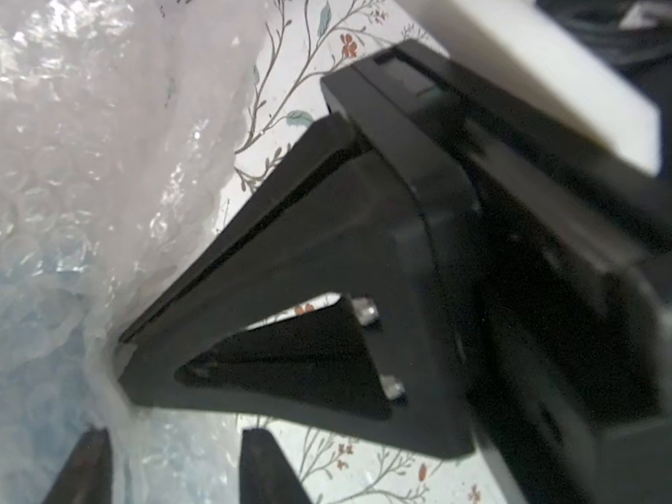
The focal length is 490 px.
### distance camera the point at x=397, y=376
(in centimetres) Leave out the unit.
10.2

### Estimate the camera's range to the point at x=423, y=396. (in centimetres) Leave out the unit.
10.3

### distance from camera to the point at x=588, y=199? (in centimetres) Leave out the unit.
8.3

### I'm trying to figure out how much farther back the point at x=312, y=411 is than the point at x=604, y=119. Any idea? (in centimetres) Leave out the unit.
2.8

